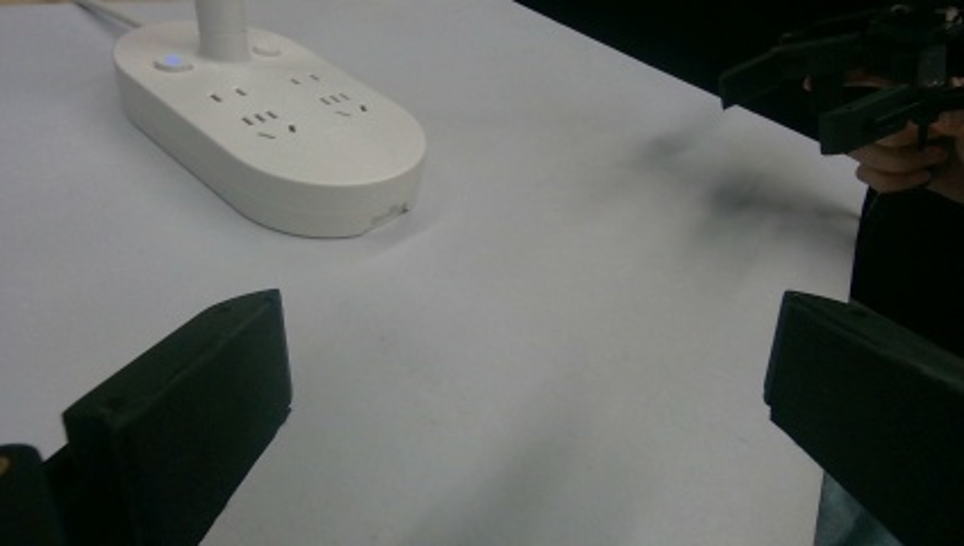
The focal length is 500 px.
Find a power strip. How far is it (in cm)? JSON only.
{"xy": [273, 128], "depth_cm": 22.5}
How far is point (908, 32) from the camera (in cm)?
27.4
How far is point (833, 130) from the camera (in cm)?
24.3
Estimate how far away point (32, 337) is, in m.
0.16
